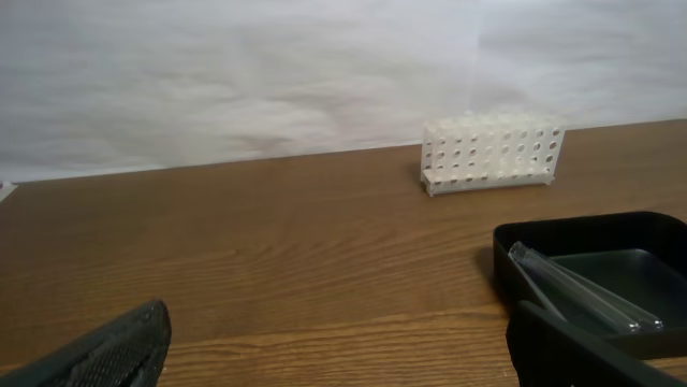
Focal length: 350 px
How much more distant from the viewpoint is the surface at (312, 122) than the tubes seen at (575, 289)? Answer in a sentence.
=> The distance from the camera to the surface at (312, 122) exceeds that to the tubes seen at (575, 289) by 11.4 inches.
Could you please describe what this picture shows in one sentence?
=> A white rack with rows of round holes stands on a brown wooden table near a black tray holding clear tubes, with a pale backdrop behind and dark gripper fingers at the lower edges.
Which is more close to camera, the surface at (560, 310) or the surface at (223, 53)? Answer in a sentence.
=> Depth-wise, of the surface at (560, 310) and the surface at (223, 53), the nearer is the surface at (560, 310).
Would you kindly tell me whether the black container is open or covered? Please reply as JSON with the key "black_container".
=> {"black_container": "open"}
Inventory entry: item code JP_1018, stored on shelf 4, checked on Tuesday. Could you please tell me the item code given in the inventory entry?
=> JP_1018
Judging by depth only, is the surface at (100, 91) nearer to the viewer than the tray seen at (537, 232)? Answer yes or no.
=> no
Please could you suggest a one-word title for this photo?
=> Tabletop
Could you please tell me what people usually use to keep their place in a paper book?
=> A bookmark
